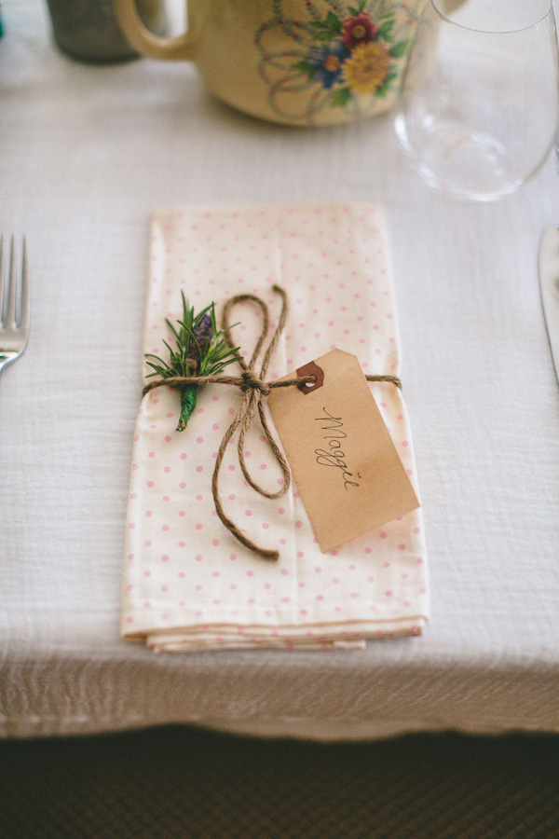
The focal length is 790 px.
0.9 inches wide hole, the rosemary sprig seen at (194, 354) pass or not nope
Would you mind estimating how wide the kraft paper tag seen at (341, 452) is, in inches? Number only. 1.8
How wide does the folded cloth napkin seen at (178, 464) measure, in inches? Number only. 4.7
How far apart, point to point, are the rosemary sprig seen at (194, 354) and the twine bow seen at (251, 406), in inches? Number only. 1.6
